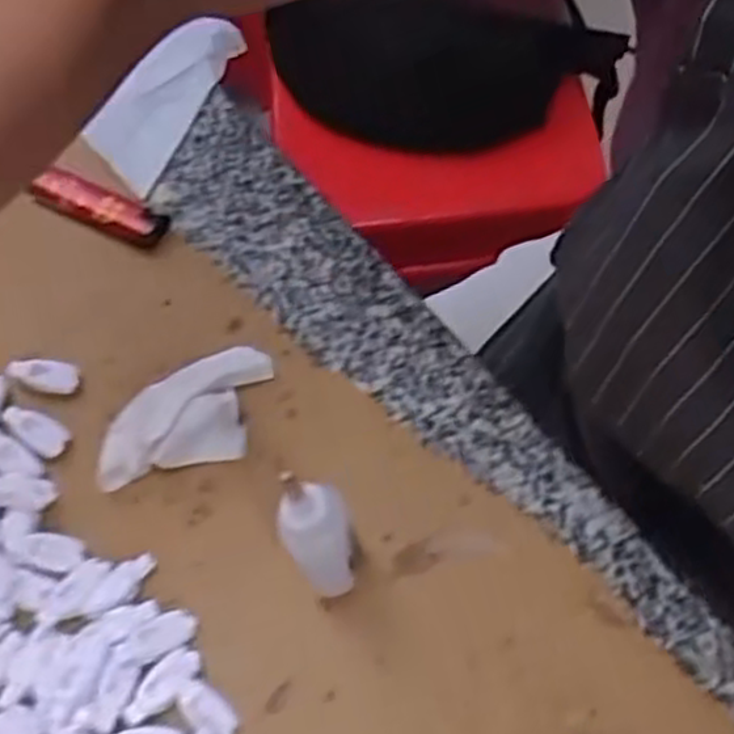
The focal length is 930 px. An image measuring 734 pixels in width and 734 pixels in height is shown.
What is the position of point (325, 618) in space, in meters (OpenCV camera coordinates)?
(-0.015, 0.090, 0.361)

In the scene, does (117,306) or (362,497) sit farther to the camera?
(117,306)

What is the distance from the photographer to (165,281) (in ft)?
1.432

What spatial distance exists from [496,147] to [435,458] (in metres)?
0.448

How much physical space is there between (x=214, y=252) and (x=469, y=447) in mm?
154

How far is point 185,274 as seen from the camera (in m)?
0.439

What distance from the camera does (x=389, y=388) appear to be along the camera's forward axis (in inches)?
15.82

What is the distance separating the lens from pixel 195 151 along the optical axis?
47.2 cm

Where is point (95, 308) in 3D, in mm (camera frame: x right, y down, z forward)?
(-123, -28, 430)

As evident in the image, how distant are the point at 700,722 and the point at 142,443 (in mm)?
225

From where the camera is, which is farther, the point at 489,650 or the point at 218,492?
the point at 218,492

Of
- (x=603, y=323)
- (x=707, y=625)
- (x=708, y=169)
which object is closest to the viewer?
(x=708, y=169)

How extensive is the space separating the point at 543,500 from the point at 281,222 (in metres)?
0.180

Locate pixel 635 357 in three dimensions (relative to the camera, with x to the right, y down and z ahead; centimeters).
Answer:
(8.7, -0.4, 30.2)

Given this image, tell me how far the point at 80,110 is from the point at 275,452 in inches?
6.16

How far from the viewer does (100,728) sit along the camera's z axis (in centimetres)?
34.2

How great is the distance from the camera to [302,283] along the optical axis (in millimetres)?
430

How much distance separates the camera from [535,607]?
0.355 meters

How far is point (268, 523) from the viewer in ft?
1.239

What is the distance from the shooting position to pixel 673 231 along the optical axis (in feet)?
0.867

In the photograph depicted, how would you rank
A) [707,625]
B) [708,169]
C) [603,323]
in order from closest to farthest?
[708,169]
[603,323]
[707,625]

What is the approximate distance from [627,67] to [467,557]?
590mm
